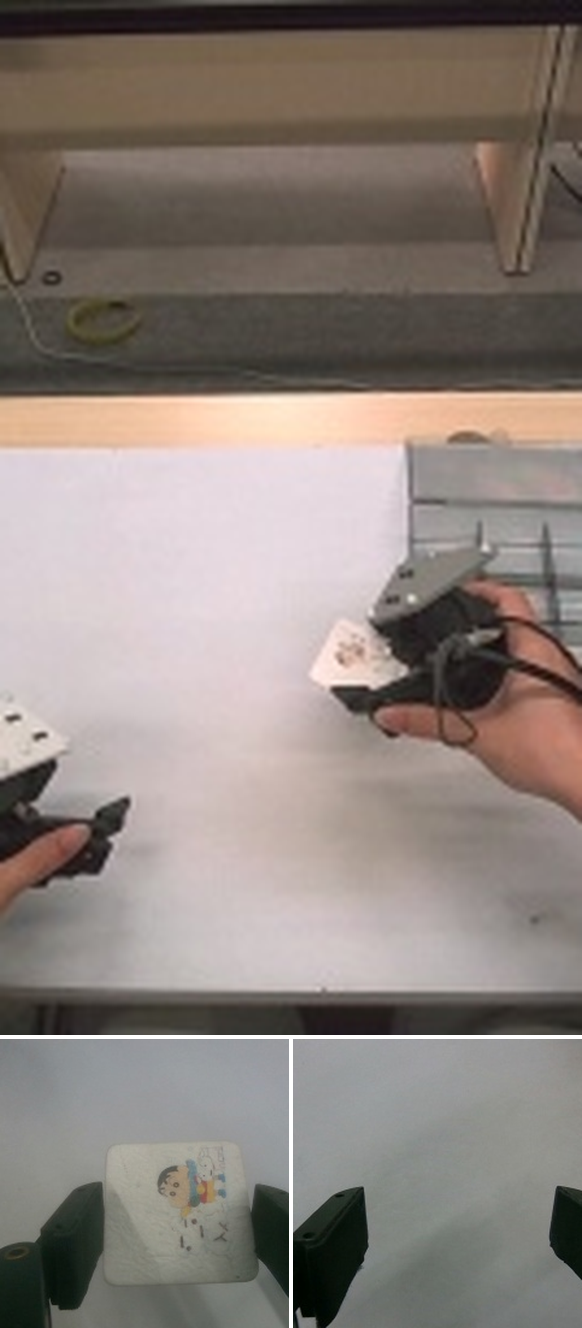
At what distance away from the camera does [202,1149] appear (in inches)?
3.83

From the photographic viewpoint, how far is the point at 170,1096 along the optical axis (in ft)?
0.732

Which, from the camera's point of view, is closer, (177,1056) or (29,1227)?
(29,1227)

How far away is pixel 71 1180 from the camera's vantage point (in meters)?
0.184

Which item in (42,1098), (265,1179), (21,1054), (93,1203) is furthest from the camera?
(21,1054)

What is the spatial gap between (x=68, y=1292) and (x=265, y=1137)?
0.196 m

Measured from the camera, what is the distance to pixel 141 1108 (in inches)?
8.49

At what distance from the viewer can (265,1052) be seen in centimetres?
25.5

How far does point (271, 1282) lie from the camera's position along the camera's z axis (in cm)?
16.0

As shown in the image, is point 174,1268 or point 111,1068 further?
point 111,1068

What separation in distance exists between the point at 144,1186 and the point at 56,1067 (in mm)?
189

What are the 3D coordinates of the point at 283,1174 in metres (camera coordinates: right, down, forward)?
(0.106, -0.007, 0.195)

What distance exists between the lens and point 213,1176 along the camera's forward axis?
94 mm

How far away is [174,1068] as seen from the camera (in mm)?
238

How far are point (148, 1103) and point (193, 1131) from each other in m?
0.045

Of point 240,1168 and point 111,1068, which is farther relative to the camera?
point 111,1068

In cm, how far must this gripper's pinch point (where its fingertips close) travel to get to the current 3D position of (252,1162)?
11.3

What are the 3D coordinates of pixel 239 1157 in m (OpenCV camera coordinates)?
(0.035, -0.010, 0.096)

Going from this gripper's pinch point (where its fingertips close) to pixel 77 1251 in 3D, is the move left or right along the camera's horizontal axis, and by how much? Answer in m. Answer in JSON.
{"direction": "left", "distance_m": 0.030}

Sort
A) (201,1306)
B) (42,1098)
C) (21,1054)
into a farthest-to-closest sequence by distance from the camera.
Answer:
(21,1054) → (42,1098) → (201,1306)

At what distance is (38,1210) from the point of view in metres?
0.174

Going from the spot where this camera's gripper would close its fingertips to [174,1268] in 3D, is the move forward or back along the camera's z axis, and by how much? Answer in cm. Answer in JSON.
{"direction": "back", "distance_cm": 2.7}

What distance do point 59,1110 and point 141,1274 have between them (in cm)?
16.7

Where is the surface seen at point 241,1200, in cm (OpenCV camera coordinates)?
(3.4, 0.6, 9.1)

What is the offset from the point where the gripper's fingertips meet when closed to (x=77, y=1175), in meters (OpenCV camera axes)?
(-0.060, -0.012, 0.074)

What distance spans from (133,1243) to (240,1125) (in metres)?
0.165

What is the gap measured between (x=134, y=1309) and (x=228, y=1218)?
0.093 meters
